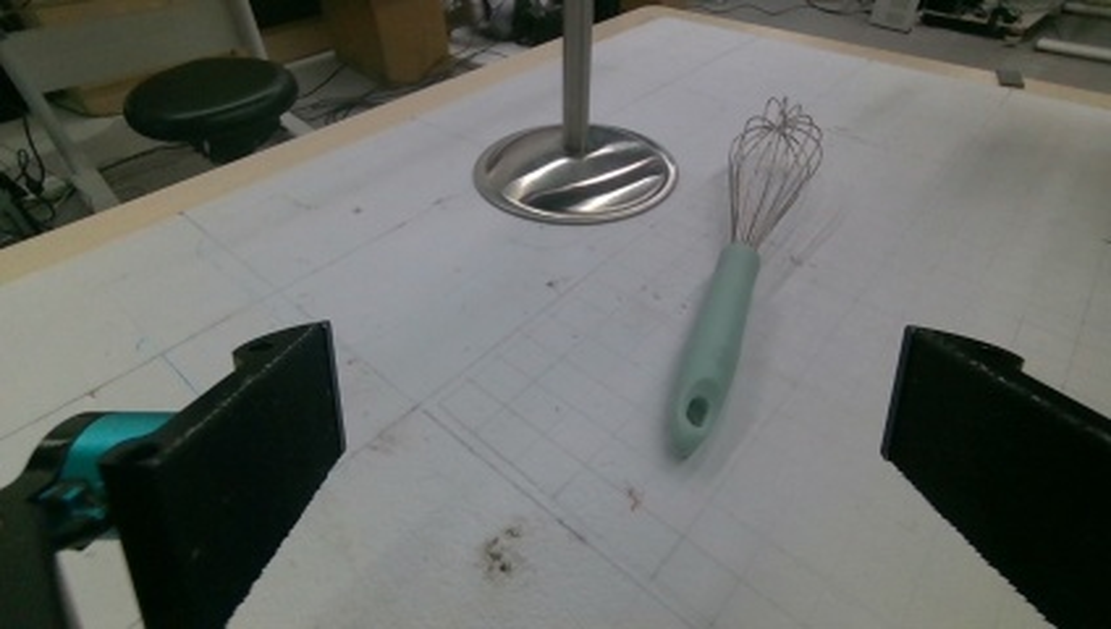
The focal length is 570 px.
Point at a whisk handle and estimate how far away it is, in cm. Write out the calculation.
Position in the image: (711, 352)
Opposite edges: (686, 342), (736, 357)
Size in the image = sqrt((736 - 686)^2 + (357 - 342)^2) = 52 px
Physical size ≈ 2.3 cm
Depth = focal length * physical size / size in the image = 570 * 2.3 / 52 = 25.2 cm
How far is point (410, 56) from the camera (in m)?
2.114
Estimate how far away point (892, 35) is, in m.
2.438
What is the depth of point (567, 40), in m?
0.364
